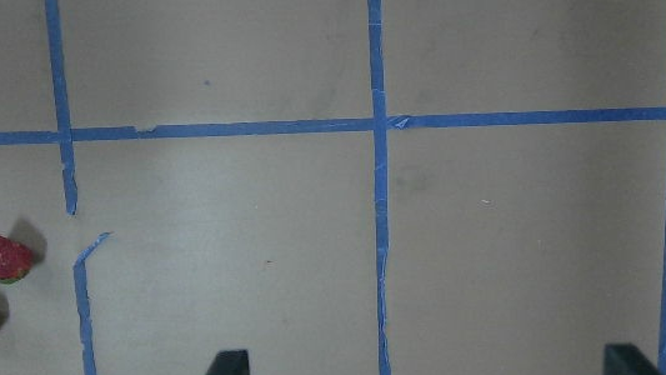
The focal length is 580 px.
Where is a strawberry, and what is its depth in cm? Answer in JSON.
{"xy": [9, 259], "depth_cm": 43.2}
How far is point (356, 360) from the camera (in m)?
0.480
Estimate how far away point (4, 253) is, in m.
0.432
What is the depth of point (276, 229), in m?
0.462
